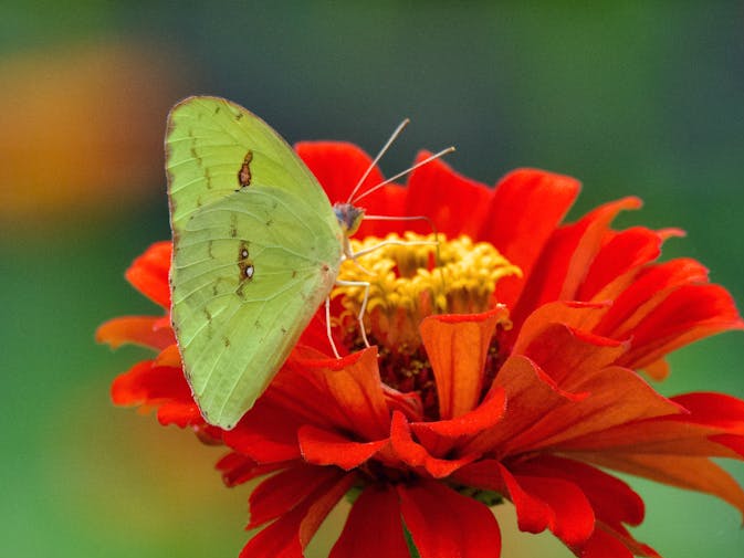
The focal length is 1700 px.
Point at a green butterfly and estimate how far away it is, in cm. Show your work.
Location: (244, 252)
Edges: (231, 428), (244, 109)
Apparent span = √((244 - 231)² + (428 - 109)²) = 319 px
True span ≈ 3.5 cm
Distance = focal length · true span / apparent span = 1700 · 3.5 / 319 = 18.7 cm
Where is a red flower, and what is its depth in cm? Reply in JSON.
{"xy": [469, 398], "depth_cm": 17.9}
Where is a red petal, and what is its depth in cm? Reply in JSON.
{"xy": [691, 433], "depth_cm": 17.8}
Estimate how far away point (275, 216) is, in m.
0.188
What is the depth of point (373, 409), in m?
0.176
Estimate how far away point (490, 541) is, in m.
0.168
